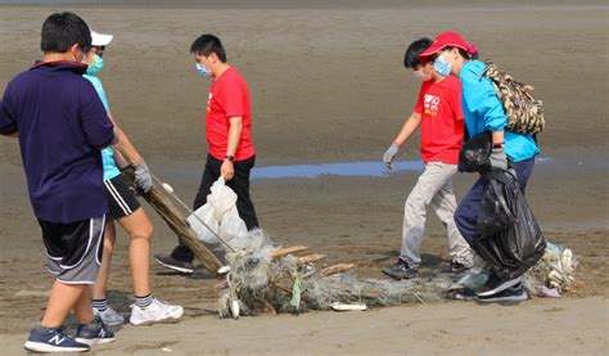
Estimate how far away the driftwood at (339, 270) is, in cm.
1593.0
